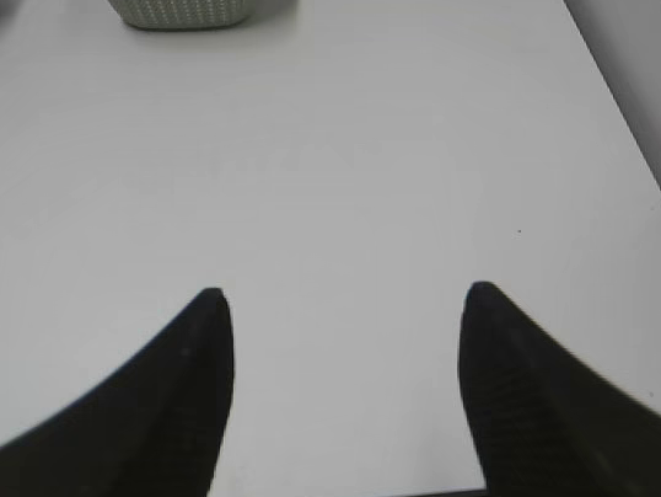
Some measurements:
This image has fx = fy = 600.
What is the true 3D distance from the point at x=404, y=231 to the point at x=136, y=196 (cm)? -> Just about 18.7 cm.
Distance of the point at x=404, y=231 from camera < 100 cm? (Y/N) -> Y
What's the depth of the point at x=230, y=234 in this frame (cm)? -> Depth: 40.6 cm.
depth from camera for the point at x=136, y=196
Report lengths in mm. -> It's roughly 425 mm from the lens.
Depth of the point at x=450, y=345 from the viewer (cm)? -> I'd say 36.1 cm.
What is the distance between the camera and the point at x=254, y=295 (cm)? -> Close to 38.1 cm.
